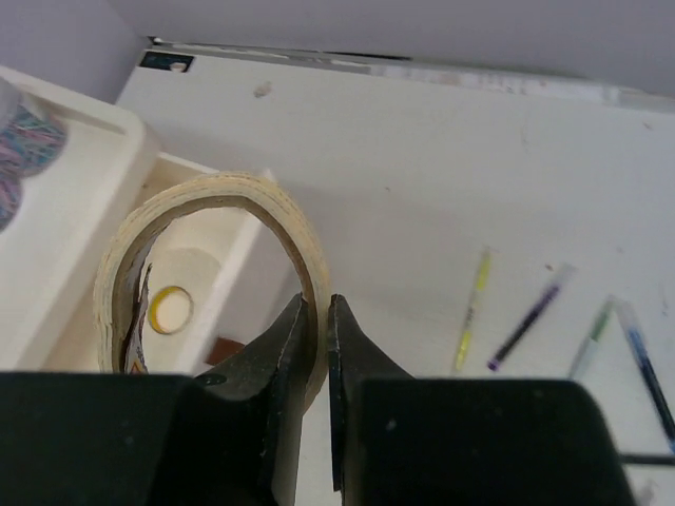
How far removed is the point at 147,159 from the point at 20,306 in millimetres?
142

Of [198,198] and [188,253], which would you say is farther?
[188,253]

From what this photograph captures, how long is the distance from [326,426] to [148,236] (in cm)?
10.1

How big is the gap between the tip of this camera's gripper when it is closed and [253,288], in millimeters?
170

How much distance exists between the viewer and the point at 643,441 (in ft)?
1.245

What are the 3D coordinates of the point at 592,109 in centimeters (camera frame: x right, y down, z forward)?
(30.8, -18.2, 49.4)

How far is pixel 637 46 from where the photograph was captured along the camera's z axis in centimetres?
45.9

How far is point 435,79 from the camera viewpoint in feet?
1.866

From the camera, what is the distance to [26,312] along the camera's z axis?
0.297m

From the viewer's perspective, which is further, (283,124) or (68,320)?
(283,124)

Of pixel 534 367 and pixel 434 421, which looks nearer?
pixel 434 421

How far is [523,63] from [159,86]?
1.848 feet

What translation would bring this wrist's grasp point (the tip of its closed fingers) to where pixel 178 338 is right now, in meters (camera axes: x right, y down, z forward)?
(-0.124, 0.049, 0.189)

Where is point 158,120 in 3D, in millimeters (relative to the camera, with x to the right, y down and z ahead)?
(-289, -223, 662)

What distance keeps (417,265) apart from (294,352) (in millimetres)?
406

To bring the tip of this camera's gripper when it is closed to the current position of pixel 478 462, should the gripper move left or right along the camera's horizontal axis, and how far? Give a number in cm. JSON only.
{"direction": "right", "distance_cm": 1.7}

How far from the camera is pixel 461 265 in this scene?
1.548ft

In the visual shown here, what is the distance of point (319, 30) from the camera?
60.5cm

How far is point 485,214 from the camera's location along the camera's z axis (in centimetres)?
48.3

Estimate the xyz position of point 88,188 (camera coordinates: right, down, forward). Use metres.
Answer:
(-0.195, -0.055, 0.319)

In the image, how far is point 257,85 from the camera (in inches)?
24.91

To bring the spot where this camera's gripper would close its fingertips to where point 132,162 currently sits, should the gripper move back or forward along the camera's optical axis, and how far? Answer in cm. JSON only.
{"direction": "forward", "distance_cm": 15.8}

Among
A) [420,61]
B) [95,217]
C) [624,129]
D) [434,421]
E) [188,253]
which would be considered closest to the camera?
[434,421]

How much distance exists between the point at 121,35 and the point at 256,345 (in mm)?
834

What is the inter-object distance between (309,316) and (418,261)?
0.374 metres

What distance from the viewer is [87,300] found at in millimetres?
310

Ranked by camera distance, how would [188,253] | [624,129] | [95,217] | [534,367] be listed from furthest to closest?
[624,129]
[534,367]
[188,253]
[95,217]
